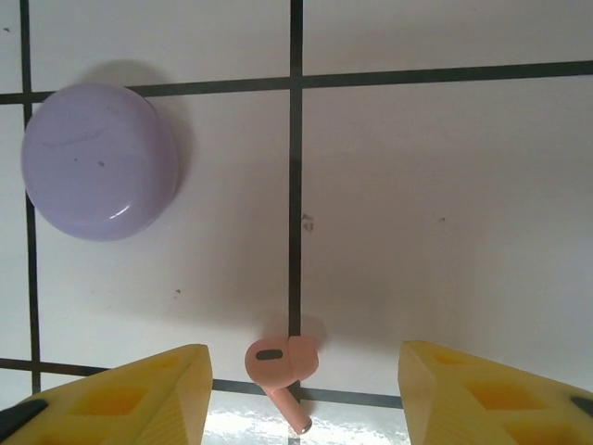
Prompt: Before grasping the coral-pink earbud at (276,362), what lateral and vertical alignment move is needed?
Response: 0.8 centimetres to the left / 1.2 centimetres down.

Prompt: From the tips of the fingers, how far forward along the approach axis is the coral-pink earbud at (276,362)?
Response: 1.1 centimetres.

